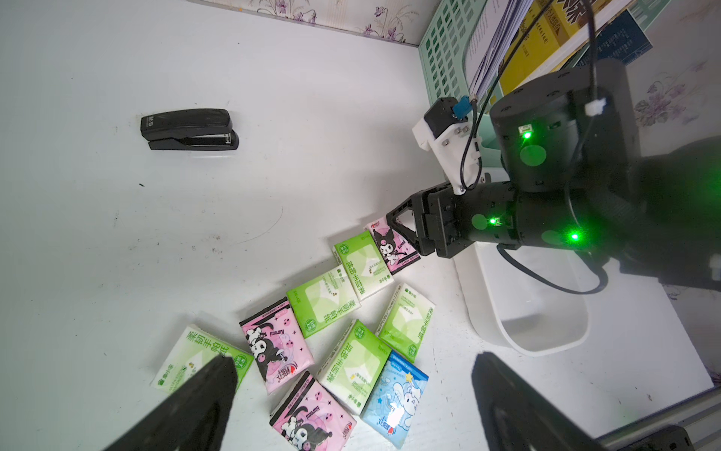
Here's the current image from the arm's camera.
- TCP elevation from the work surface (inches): 8.9
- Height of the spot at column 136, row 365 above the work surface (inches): 0.0
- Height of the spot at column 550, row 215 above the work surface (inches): 8.1
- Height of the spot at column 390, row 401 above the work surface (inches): 1.2
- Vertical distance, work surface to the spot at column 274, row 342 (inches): 1.1
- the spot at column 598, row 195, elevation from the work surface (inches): 9.3
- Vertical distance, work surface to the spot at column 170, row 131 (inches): 1.3
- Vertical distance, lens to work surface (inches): 13.0
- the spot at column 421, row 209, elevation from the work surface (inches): 4.5
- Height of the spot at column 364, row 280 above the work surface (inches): 1.1
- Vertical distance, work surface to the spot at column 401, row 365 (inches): 1.1
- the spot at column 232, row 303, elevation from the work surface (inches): 0.0
